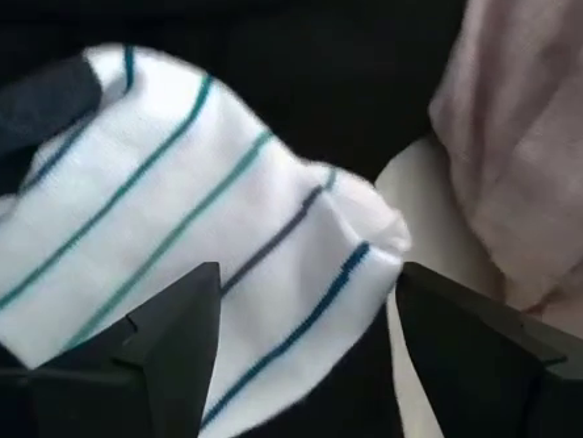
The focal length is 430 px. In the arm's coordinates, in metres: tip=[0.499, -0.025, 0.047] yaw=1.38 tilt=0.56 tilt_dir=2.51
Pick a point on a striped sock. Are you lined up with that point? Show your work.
Striped sock: at (151, 241)
Spot straight below the gripper: (309, 287)
Gap right in the picture ≈ -0.039 m
Gap up in the picture ≈ 0.011 m
Picture right, in the arm's axes = (cos(yaw), sin(yaw)) = (cos(1.38), sin(1.38)) = (0.190, 0.982)
Picture up, in the arm's axes = (-sin(yaw), cos(yaw)) = (-0.982, 0.190)
Move = gap right * picture right + gap up * picture up = -0.039 * (0.190, 0.982) + 0.011 * (-0.982, 0.190) = (-0.018, -0.036) m
Target = tip + move = (0.499, -0.025) + (-0.018, -0.036) = (0.481, -0.061) m
Length of the move = sqrt((-0.018)^2 + (-0.036)^2) = 0.040 m
Lined up (within 0.02 m)? 0.040 >= 0.02, so no
